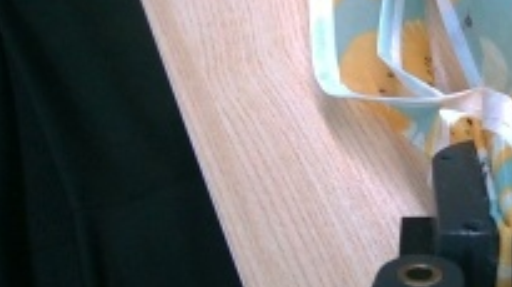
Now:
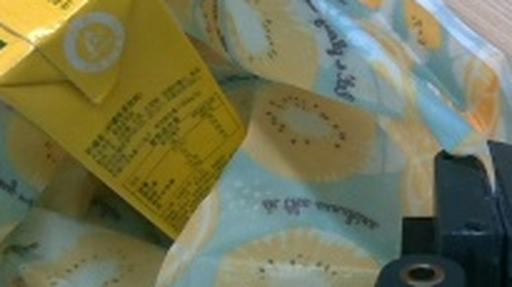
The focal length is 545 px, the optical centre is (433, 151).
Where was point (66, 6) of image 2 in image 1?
out of view
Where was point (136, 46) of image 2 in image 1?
out of view
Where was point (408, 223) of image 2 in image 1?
on the gripper
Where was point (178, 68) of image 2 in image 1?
out of view
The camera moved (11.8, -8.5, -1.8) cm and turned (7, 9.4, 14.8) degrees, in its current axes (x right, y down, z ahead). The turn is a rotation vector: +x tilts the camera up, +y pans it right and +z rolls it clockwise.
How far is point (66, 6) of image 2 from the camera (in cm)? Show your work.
In image 1: out of view, so can't triangulate
Estimated depth ≈ 11.7 cm
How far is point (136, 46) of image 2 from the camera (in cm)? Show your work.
In image 1: out of view, so can't triangulate
Estimated depth ≈ 13.3 cm
